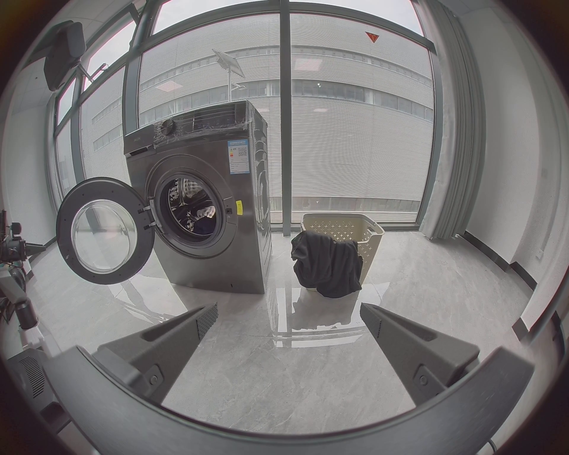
how far past point column 220, row 135 is point column 341, row 302, depth-wise
I need it in mm.
=> about 280 millimeters
How much distance lies between point column 341, row 302 and point column 220, row 135, point to point, in mm?
=> about 886 millimeters
Depth-wise, point column 358, row 128 or point column 256, row 351: which comes first?
=> point column 256, row 351
Taking 500 millimeters as the threshold, is point column 287, row 243 beyond it from the camera?
=> yes
What depth does the camera see point column 262, row 232 at, in mm?
=> about 669 millimeters
Point column 287, row 243 to point column 262, row 232, how far, in mm?
=> about 588 millimeters
depth of point column 166, row 177
I need it in mm.
=> about 501 millimeters
